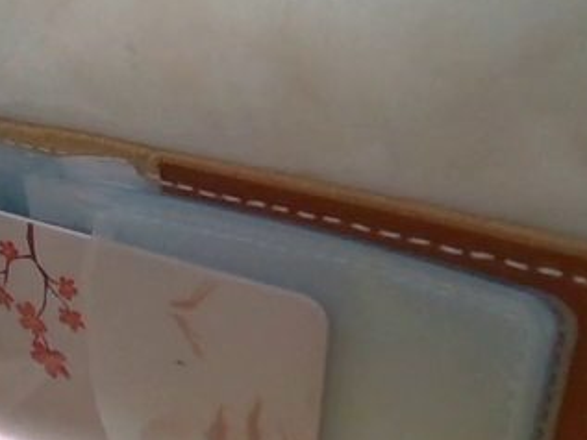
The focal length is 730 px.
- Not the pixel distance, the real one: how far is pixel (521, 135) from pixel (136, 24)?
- 0.043 m
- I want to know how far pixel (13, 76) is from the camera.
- 0.094 m
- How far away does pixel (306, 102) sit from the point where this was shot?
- 0.074 m
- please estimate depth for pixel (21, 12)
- 0.089 m
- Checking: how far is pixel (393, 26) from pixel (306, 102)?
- 0.012 m
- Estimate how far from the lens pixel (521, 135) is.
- 0.064 m
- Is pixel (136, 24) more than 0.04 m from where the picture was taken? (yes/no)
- yes
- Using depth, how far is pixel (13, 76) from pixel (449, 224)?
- 0.060 m
